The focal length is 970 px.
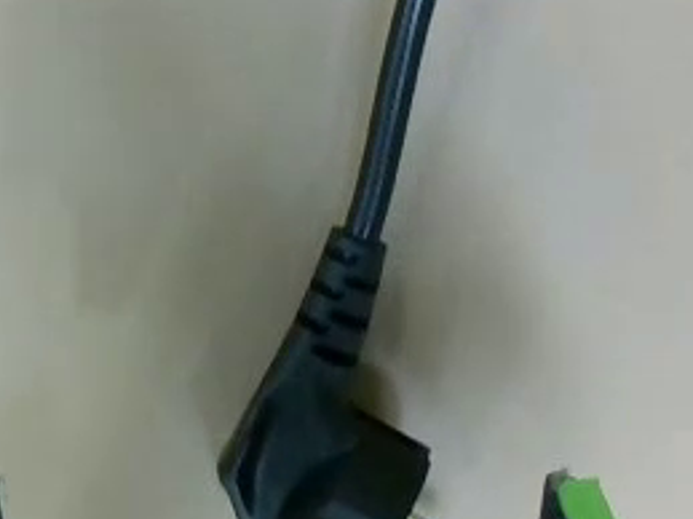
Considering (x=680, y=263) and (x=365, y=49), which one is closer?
(x=365, y=49)

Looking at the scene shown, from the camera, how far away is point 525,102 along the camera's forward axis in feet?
0.614

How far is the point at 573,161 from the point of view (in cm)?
19.2

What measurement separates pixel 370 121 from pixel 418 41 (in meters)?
0.017

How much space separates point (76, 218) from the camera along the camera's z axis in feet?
0.579

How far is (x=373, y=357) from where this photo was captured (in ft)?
0.638

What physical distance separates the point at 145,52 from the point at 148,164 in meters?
0.021

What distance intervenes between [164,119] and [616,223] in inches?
3.71

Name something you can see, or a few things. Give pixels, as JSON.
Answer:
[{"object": "cable", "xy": [421, 30]}]

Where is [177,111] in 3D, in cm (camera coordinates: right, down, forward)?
(-3.1, -2.7, 17.5)

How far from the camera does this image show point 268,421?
0.172 meters

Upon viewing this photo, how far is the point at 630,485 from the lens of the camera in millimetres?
213

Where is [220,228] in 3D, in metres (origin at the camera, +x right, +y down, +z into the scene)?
(-0.024, -0.006, 0.182)

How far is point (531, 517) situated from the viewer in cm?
21.0

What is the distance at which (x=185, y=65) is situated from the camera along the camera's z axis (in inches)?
6.83
